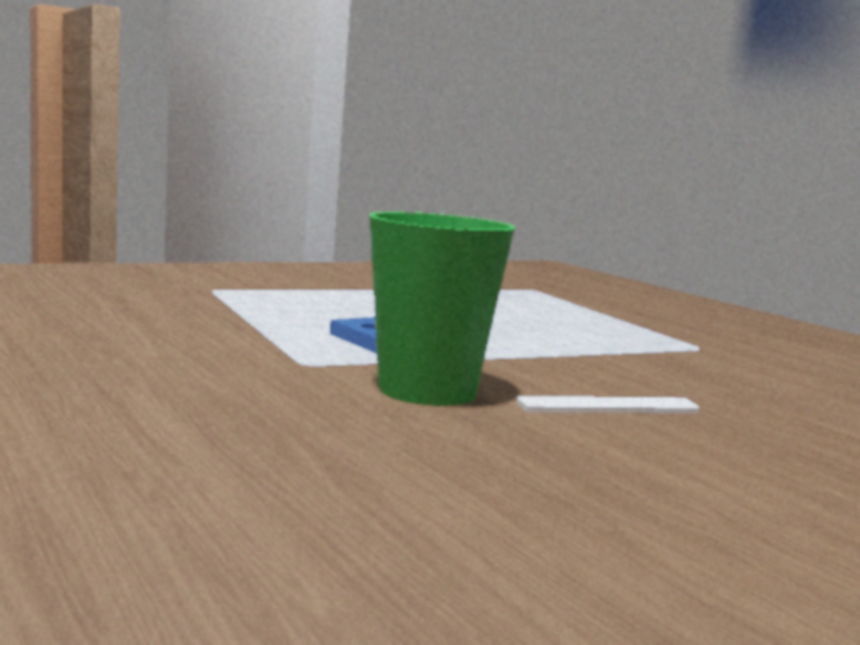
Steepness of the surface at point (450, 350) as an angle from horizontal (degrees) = 83
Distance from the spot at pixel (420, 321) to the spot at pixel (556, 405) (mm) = 94
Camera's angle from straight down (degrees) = 78
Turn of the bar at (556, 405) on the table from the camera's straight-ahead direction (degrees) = 75
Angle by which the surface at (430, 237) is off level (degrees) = 83
